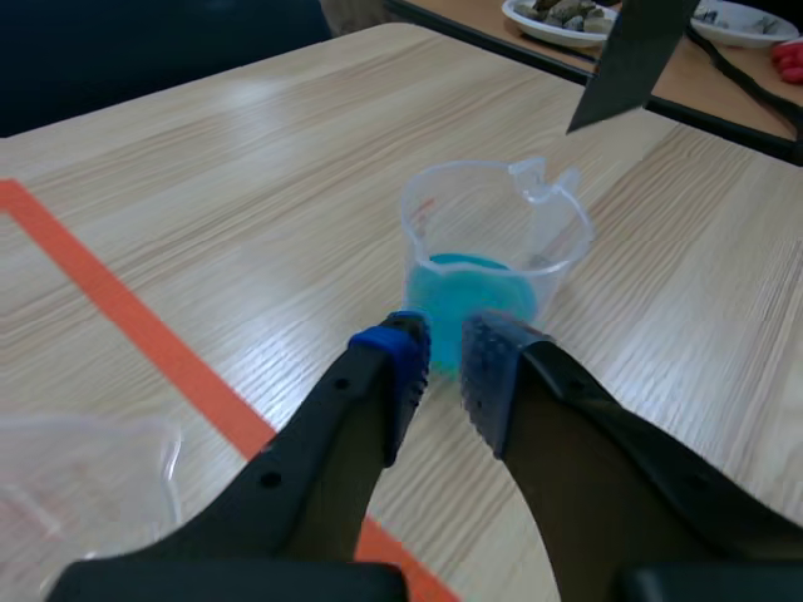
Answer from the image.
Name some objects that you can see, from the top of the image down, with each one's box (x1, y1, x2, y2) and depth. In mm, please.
- white plate: [502, 0, 617, 48]; 623 mm
- gray stone: [563, 15, 583, 31]; 626 mm
- gray stone: [583, 16, 615, 35]; 643 mm
- clear plastic measuring cup: [402, 158, 593, 371]; 303 mm
- clear plastic container: [0, 416, 181, 602]; 226 mm

